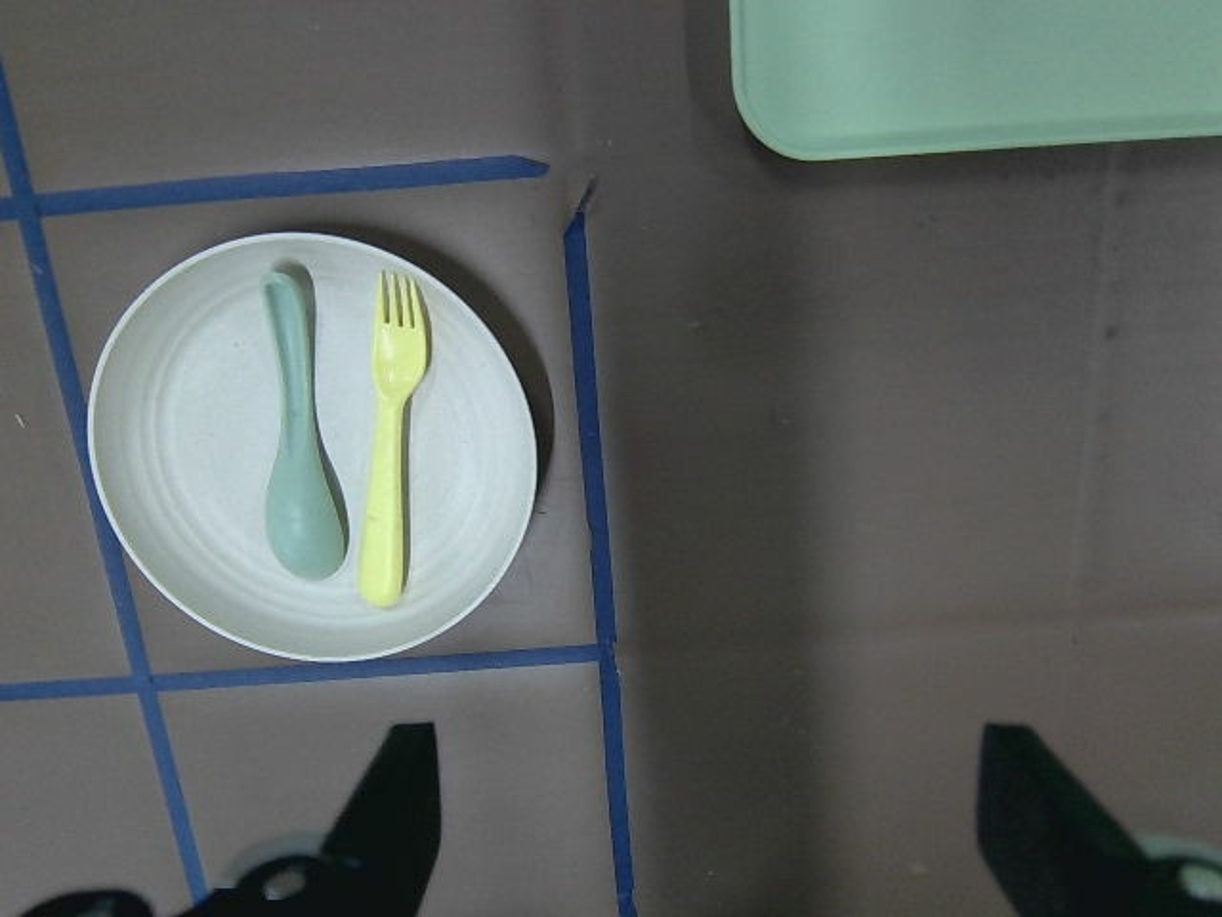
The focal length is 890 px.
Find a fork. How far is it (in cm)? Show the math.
Position in the image: (401, 323)
Endpoints: (385, 606), (405, 278)
Size in the image = sqrt((405 - 385)^2 + (606 - 278)^2) = 329 px
Physical size ≈ 15.9 cm
Depth = focal length * physical size / size in the image = 890 * 15.9 / 329 = 43.0 cm
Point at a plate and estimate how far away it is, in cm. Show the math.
Position in the image: (184, 396)
Endpoints: (88, 447), (535, 447)
Size in the image = 535 - 88 = 447 px
Physical size ≈ 20.1 cm
Depth = focal length * physical size / size in the image = 890 * 20.1 / 447 = 40.0 cm
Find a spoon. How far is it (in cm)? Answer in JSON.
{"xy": [308, 535], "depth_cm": 42.7}
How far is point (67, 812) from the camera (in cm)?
48.6
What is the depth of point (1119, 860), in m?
0.101
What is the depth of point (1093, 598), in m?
0.456
